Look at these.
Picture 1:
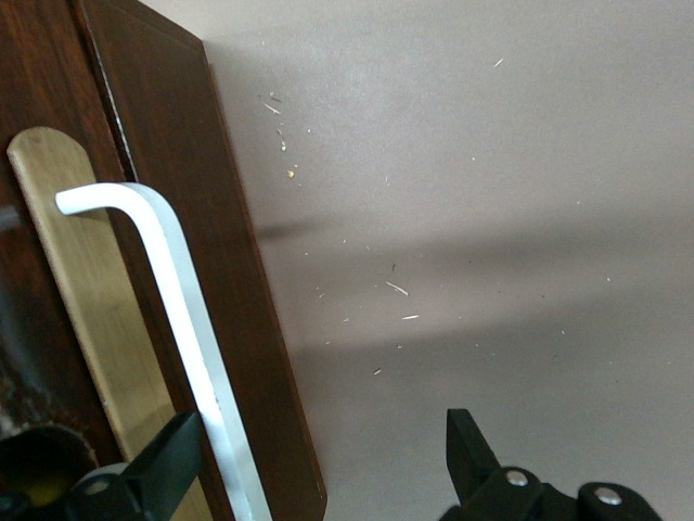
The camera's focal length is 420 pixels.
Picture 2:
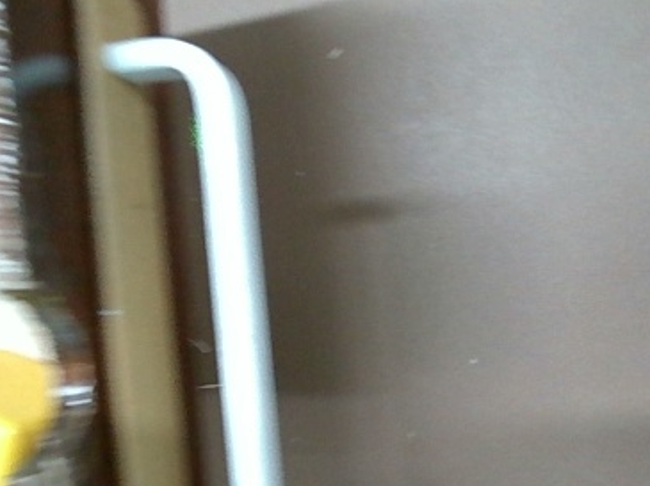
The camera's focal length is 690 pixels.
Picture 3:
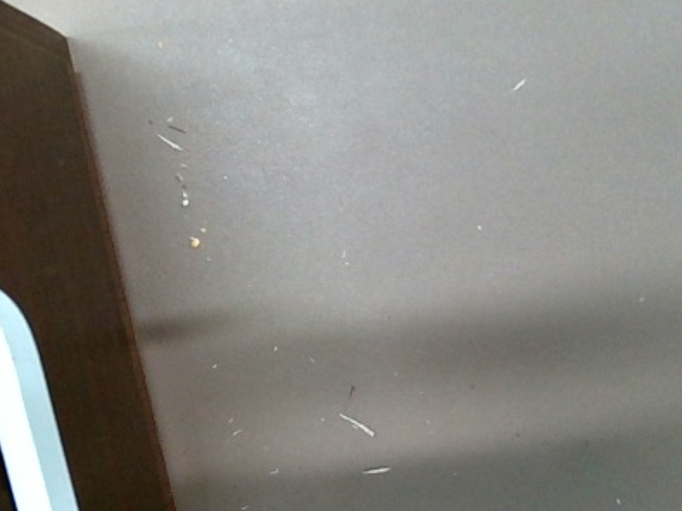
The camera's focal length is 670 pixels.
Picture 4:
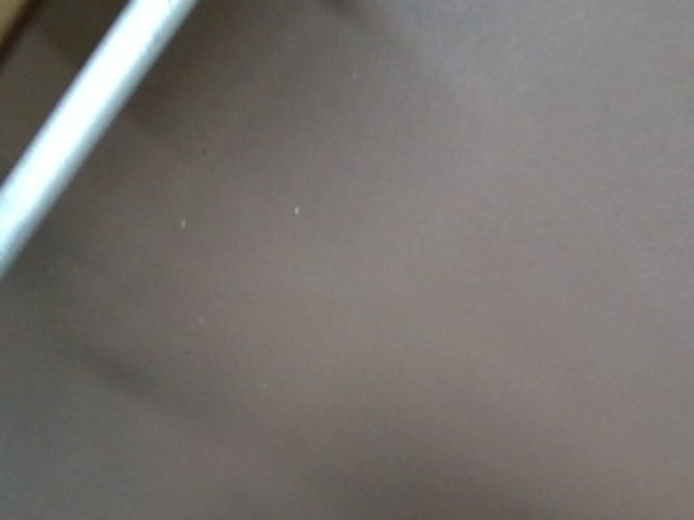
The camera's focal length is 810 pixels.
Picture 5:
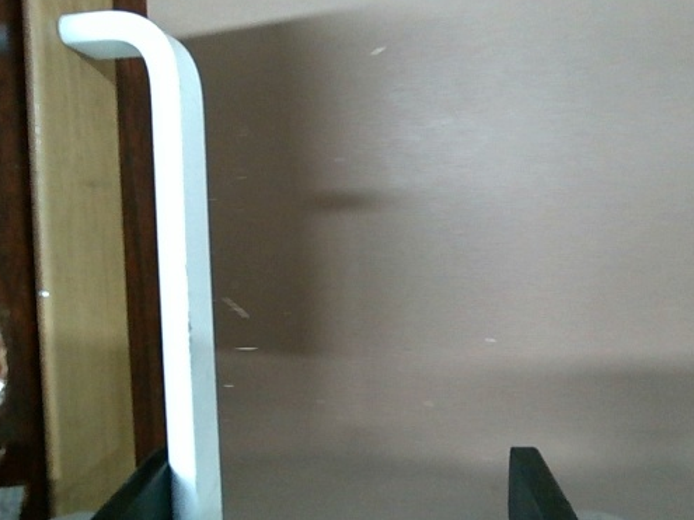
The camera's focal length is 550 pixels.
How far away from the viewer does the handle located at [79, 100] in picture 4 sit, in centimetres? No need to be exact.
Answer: 17
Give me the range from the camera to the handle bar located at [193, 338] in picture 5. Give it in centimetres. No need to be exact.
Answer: 13
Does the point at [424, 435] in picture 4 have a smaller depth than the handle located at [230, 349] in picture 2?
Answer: no
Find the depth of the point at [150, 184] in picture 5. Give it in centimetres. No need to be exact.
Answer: 18
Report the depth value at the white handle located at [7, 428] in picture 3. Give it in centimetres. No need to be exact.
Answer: 12
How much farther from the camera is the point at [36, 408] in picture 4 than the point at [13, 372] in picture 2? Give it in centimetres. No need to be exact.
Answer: 13
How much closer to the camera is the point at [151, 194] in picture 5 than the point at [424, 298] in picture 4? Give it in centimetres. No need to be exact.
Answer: 14
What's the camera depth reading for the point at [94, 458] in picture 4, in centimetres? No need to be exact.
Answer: 33
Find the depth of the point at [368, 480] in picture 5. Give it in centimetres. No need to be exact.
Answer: 28
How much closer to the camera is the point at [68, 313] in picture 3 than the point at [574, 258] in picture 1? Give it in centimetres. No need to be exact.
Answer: 4
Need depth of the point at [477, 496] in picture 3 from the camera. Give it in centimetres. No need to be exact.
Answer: 29
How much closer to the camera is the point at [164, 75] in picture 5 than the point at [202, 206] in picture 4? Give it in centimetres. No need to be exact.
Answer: 18
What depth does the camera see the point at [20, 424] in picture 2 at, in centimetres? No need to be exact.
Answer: 17
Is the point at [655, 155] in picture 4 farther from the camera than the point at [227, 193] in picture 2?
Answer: yes
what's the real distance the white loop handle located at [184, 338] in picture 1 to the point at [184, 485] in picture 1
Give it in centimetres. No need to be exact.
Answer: 5
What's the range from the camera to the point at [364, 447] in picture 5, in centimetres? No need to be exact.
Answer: 28
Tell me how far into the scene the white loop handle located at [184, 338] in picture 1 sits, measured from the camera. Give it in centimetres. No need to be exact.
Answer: 13
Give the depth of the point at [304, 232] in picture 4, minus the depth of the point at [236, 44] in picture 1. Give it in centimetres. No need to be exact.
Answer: 5
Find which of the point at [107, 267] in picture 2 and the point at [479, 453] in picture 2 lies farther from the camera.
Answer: point at [479, 453] in picture 2
